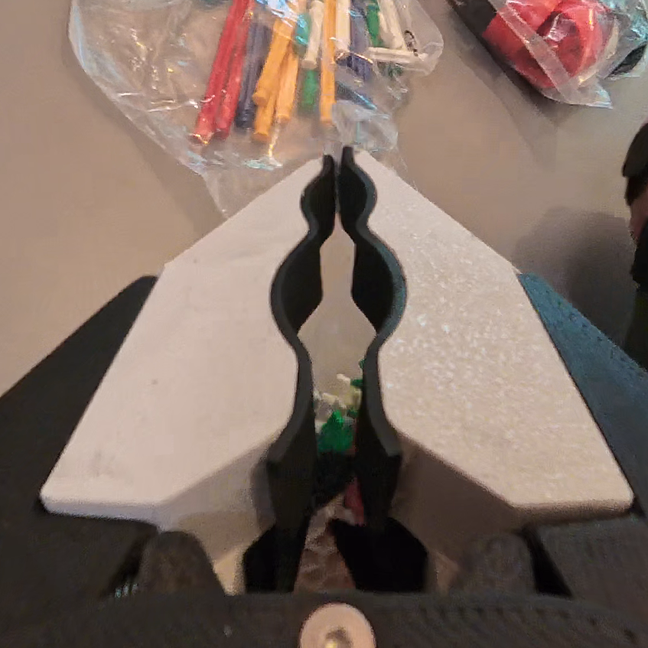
[request] Is the surface at 168,158 less than 40 cm from the camera?
[A] Yes
[B] No
[reply] [A]
[request] Is the surface at 14,152 less than 40 cm from the camera?
[A] No
[B] Yes
[reply] [B]
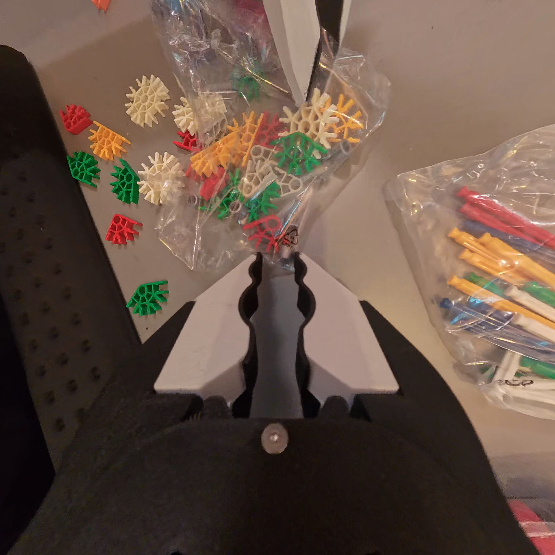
[request] Is the surface at 338,264 less than 6.5 cm from the camera?
[A] Yes
[B] No
[reply] [B]
[request] Is the surface at 24,367 less than 10 cm from the camera?
[A] No
[B] Yes
[reply] [A]
